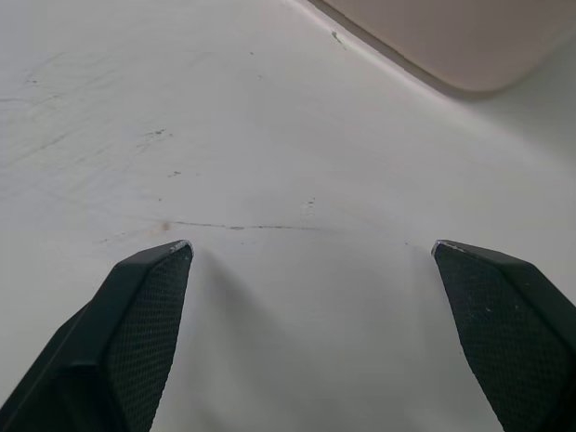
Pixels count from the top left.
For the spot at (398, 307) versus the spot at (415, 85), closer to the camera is the spot at (398, 307).
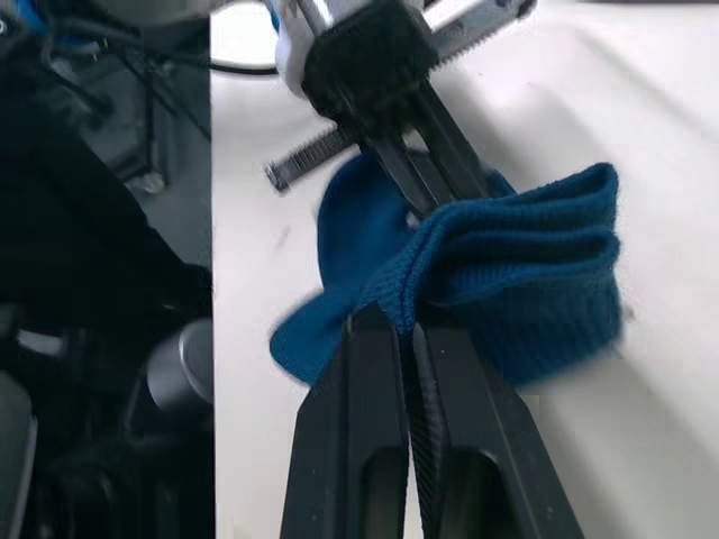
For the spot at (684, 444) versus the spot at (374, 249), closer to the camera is the spot at (684, 444).
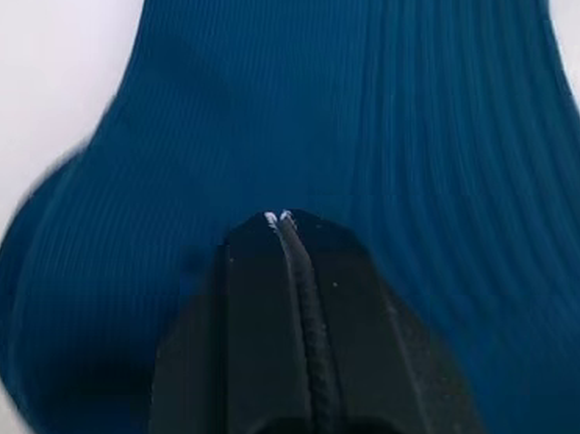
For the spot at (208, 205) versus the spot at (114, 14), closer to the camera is the spot at (208, 205).
